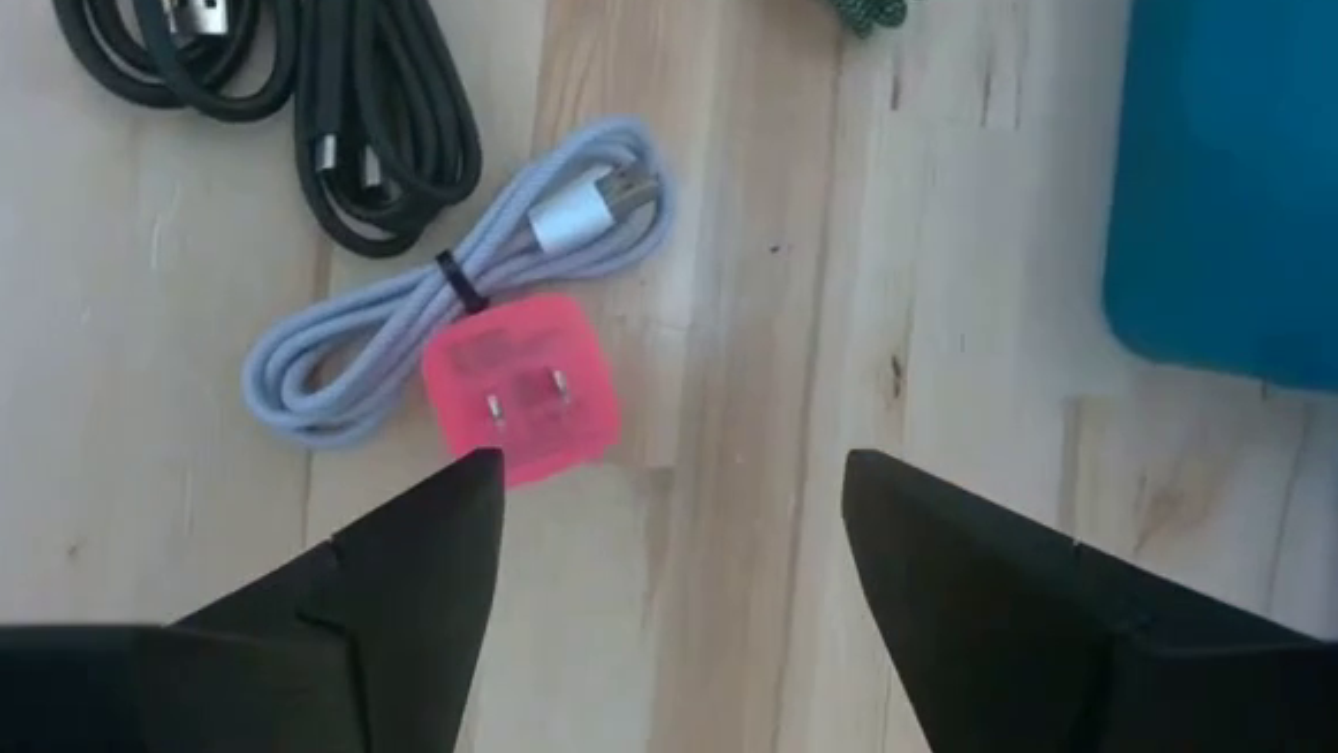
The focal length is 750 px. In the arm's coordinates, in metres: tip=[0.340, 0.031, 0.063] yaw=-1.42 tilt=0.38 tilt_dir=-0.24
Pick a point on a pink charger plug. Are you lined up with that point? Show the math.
Pink charger plug: pixel (517, 397)
Spot straight below the gripper: (628, 440)
Offset right in the image ≈ -0.022 m
Offset up in the image ≈ 0.009 m
Image right, in the arm's axes = (cos(yaw), sin(yaw)) = (cos(-1.42), sin(-1.42)) = (0.150, -0.989)
Image up, in the arm's axes = (-sin(yaw), cos(yaw)) = (0.989, 0.150)
Move = offset right × image right + offset up × image up = -0.022 × (0.150, -0.989) + 0.009 × (0.989, 0.150) = (0.006, 0.023) m
Goal = tip + move = (0.340, 0.031) + (0.006, 0.023) = (0.346, 0.054) m
Distance to move = √(0.006² + 0.023²) = 0.024 m
Lined up (within 0.02 m)? 0.024 ≥ 0.02, so no
